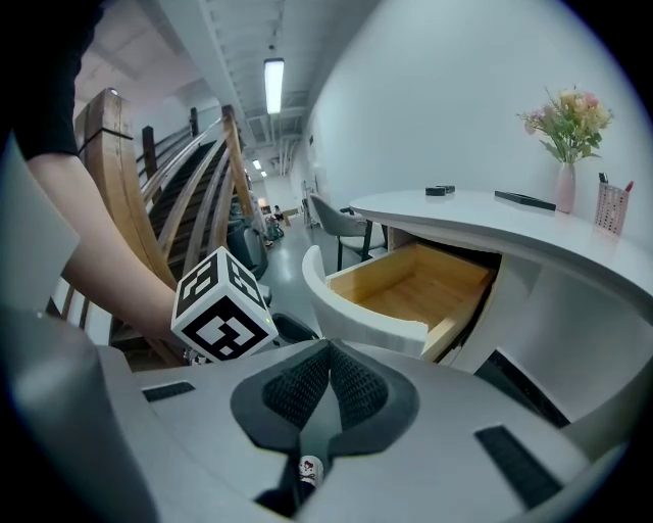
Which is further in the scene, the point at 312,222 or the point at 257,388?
the point at 312,222

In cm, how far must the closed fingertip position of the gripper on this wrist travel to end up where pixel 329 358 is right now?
1.8

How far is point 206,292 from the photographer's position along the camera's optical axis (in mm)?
97

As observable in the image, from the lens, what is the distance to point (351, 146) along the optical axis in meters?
1.338

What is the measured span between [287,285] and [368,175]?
1.387 metres

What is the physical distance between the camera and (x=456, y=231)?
5.29 inches

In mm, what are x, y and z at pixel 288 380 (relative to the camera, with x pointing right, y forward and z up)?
(-20, 64, -58)

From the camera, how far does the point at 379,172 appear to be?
109.5 centimetres

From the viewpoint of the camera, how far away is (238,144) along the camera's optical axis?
1.823 m

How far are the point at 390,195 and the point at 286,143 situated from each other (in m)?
4.391

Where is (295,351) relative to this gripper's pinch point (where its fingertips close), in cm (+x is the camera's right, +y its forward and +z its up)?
(-1.3, -2.1, -0.2)

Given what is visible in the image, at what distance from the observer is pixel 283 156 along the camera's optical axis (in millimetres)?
3818

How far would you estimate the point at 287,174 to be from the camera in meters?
4.156

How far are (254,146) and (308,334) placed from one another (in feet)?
15.531

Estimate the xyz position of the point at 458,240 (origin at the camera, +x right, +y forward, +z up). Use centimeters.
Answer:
(15.0, 14.9, 2.4)

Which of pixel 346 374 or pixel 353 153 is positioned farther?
pixel 353 153

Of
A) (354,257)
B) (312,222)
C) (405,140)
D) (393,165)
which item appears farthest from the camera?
(312,222)

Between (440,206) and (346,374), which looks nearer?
(346,374)

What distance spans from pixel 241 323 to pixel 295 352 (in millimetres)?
58

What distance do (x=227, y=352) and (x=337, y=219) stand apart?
0.859 metres

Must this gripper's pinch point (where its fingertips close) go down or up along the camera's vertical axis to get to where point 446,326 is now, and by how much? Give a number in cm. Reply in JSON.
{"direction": "down", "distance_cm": 3.2}

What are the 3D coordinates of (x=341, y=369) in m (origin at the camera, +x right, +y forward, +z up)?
(0.008, 0.087, -0.068)

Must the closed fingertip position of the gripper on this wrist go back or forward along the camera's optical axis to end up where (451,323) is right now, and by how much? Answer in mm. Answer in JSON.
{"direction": "forward", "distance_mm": 61}

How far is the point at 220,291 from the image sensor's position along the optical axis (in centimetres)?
9.8

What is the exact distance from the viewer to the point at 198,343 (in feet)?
0.314

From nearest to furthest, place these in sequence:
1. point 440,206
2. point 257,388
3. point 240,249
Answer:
point 257,388 < point 440,206 < point 240,249

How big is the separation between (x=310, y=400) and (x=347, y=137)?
1884mm
